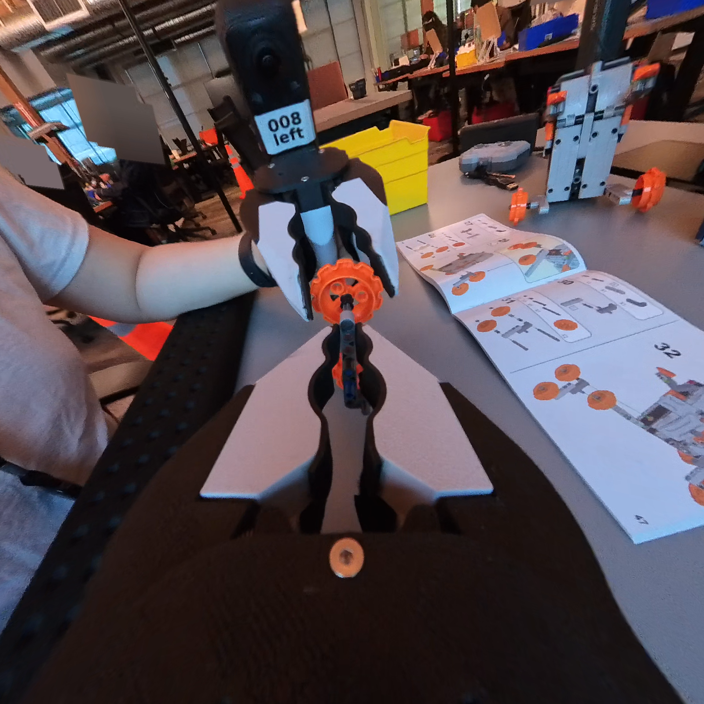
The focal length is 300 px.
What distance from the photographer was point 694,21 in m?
1.33

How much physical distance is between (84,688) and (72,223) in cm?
42.2

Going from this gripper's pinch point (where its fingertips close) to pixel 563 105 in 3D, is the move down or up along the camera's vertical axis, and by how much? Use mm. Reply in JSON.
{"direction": "up", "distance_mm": 225}

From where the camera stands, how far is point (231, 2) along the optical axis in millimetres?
157

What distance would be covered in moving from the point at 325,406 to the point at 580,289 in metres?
0.23

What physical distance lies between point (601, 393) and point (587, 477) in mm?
58

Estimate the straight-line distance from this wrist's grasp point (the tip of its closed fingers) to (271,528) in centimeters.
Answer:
10.8

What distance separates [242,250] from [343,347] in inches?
8.46

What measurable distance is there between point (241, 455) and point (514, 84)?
11.997 ft

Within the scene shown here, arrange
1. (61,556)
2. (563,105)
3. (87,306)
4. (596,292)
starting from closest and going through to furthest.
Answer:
1. (61,556)
2. (596,292)
3. (563,105)
4. (87,306)

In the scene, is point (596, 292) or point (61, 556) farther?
point (596, 292)

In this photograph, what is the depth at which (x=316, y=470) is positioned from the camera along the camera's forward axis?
7.1cm

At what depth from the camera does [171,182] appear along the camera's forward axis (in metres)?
3.15

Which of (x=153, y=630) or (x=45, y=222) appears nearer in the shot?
(x=153, y=630)

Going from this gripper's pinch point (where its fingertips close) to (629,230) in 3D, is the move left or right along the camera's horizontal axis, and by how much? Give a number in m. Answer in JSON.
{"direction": "right", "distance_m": 0.272}

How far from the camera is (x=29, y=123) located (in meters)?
4.55

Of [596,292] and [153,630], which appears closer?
[153,630]

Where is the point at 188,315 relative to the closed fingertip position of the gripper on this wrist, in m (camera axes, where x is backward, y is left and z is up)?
(-0.210, 0.199, 0.032)

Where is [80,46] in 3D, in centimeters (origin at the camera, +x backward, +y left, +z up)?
(-466.9, 428.7, 482.6)

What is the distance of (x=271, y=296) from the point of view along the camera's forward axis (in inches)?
15.35

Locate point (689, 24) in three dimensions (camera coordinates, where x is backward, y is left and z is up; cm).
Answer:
(-135.1, -154.2, 149.9)

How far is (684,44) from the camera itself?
2163 mm

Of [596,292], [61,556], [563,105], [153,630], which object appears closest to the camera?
[153,630]

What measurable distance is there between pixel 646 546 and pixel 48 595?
0.30m

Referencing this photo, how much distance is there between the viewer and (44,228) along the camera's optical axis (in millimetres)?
295

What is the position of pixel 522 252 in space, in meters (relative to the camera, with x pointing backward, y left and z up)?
(-0.281, -0.163, 0.095)

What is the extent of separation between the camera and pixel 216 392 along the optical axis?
256mm
